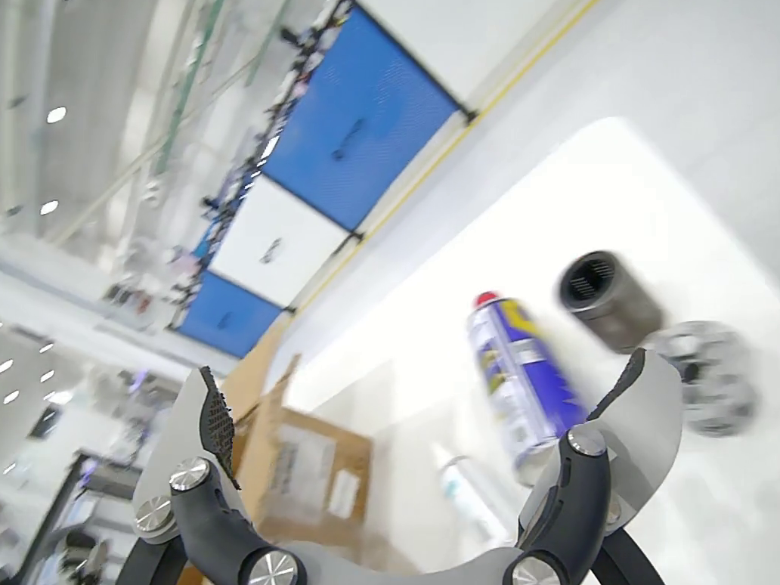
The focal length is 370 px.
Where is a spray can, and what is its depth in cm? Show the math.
Pixel: (517, 377)
Edges: (488, 395), (559, 368)
Size in the image = sqrt((559 - 488)^2 + (395 - 368)^2) = 76 px
Physical size: about 6.0 cm
Distance = focal length * physical size / size in the image = 370 * 6.0 / 76 = 29.2 cm
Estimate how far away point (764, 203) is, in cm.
89.5
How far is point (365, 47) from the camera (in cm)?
238.6
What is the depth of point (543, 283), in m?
0.39
